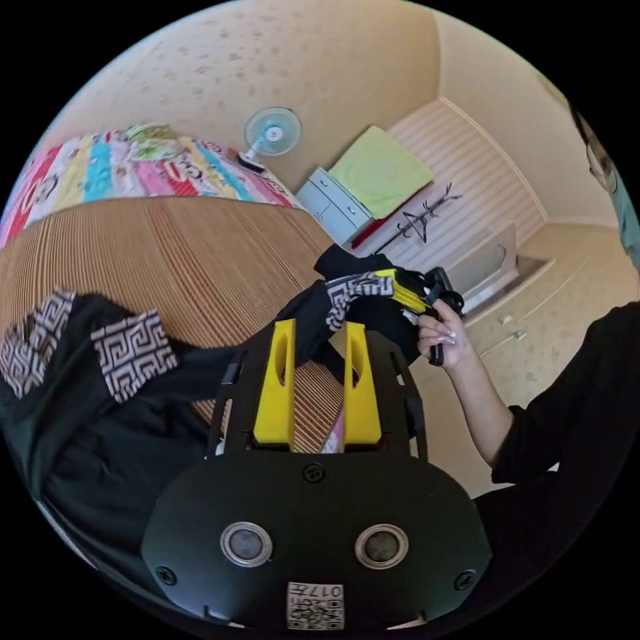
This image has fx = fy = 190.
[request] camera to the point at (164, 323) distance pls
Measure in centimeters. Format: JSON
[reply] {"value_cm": 29.1}
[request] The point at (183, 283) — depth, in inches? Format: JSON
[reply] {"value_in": 13.9}
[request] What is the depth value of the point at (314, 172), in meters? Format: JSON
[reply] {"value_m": 1.857}
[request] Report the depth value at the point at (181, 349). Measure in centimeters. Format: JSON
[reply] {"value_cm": 28.8}
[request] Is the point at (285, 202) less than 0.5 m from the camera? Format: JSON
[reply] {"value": false}
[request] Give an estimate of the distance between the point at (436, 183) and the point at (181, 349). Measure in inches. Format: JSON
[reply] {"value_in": 113.0}
